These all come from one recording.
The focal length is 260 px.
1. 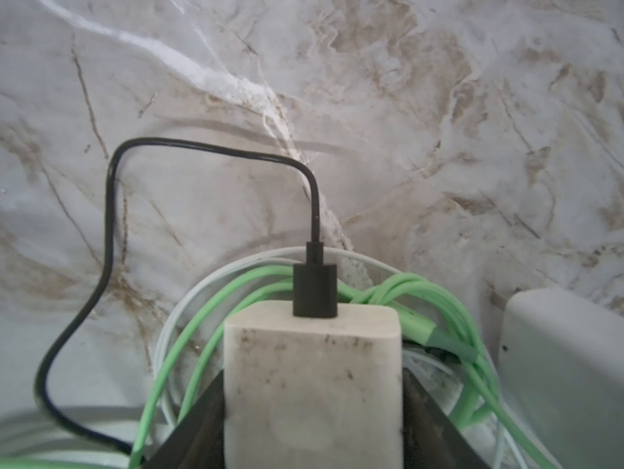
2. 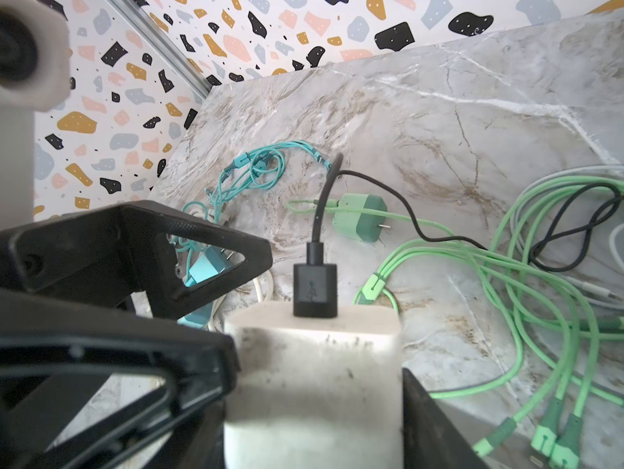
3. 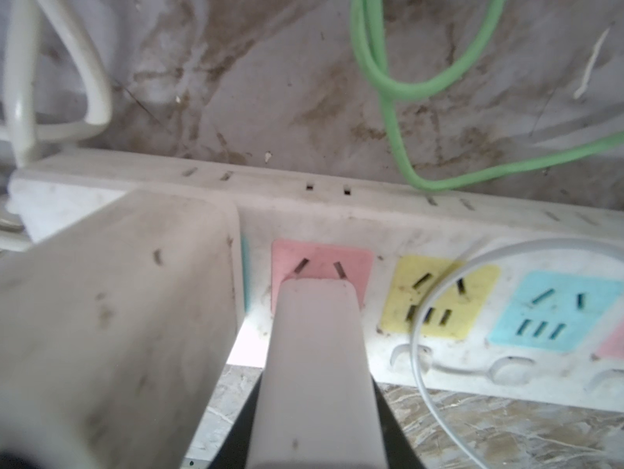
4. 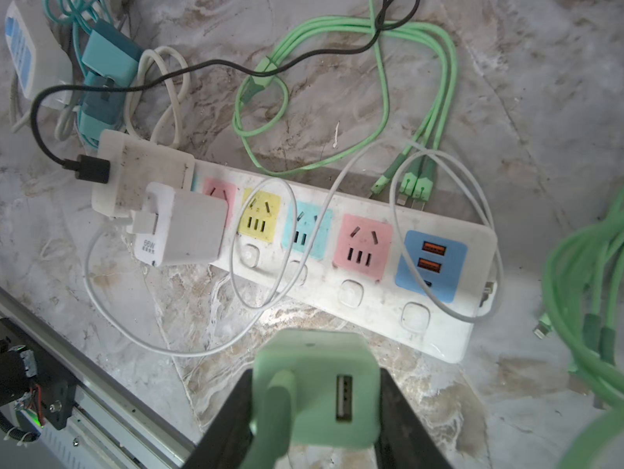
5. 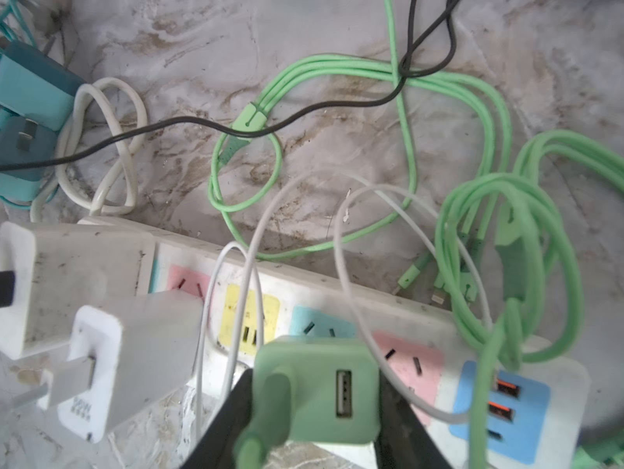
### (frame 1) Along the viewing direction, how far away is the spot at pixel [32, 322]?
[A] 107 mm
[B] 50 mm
A

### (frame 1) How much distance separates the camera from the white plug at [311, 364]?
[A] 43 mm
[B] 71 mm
B

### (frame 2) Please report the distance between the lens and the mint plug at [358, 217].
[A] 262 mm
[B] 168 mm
A

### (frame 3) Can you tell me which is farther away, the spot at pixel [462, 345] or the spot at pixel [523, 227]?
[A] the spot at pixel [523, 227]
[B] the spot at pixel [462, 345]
B

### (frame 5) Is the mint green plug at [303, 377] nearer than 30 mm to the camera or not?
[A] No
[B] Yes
A

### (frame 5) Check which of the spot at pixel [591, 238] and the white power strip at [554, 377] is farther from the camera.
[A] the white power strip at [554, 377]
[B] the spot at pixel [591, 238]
B

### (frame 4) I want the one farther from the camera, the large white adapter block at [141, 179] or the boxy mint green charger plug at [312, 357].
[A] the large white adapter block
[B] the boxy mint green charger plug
A

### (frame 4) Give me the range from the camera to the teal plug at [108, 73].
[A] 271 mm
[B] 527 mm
A

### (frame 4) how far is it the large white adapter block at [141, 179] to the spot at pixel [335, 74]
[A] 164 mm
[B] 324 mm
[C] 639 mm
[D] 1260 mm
A

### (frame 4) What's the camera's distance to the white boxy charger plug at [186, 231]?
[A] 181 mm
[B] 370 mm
A

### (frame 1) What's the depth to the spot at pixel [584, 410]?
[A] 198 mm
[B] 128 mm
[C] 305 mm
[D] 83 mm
D

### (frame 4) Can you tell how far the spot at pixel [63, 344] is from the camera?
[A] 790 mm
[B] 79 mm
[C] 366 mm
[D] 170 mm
C

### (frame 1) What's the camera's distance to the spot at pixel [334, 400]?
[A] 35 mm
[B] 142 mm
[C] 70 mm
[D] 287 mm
C

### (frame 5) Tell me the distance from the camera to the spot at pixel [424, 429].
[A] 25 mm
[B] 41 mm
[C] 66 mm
C

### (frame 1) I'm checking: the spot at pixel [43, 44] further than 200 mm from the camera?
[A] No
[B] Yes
A

